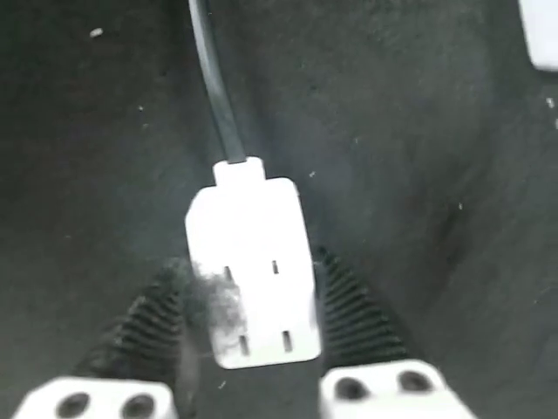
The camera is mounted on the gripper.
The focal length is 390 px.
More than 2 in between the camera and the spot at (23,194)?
Yes.
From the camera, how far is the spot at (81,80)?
Approximately 4.6 in.
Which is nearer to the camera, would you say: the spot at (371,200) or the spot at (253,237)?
The spot at (253,237).
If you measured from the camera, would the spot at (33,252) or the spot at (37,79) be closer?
The spot at (37,79).
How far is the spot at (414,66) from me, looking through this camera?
Approximately 4.8 in.
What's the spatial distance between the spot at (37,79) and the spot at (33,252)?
Approximately 2.3 in.
